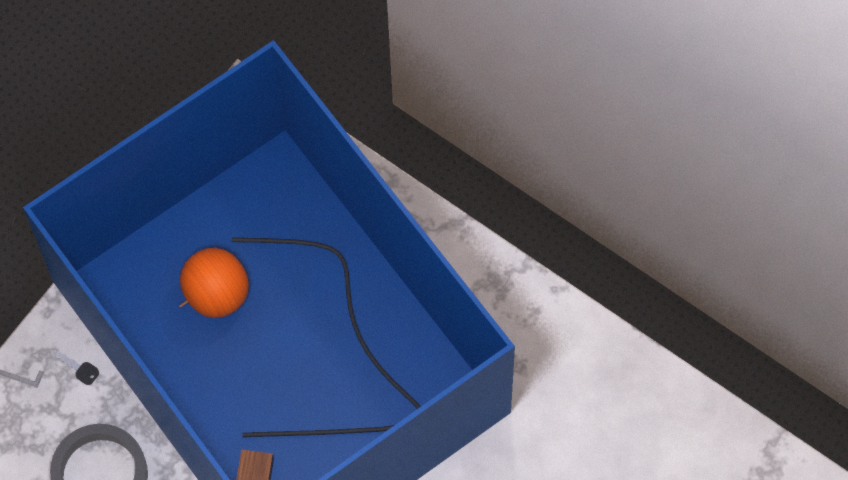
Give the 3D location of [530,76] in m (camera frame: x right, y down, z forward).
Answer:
(0.126, -0.194, 3.332)

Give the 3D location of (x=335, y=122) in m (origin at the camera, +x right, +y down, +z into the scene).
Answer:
(-0.087, -0.116, 2.770)

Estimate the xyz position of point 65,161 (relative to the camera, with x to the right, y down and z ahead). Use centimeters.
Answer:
(-47.3, -10.4, 370.5)

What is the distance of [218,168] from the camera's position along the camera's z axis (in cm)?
297.0

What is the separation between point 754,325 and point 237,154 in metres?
0.86

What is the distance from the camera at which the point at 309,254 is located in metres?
2.95

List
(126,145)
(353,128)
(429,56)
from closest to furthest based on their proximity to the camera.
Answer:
(126,145), (429,56), (353,128)

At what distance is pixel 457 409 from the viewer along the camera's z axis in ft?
9.00

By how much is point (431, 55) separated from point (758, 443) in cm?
82.0

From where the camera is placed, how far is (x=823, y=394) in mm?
3581

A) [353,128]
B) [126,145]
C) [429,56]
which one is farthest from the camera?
[353,128]

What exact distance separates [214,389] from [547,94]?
659 millimetres

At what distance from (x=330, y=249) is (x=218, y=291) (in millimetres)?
144

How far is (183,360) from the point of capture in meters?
2.91

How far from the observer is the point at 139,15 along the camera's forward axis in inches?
148.73

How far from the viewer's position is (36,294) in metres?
3.64

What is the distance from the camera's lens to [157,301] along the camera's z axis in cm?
293.7

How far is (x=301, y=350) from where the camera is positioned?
2.92 metres

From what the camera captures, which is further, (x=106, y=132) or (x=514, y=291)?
(x=106, y=132)

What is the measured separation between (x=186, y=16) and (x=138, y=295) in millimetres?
911

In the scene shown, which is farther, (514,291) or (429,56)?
(429,56)

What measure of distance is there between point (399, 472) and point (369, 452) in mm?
141

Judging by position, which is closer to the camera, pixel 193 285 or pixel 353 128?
pixel 193 285
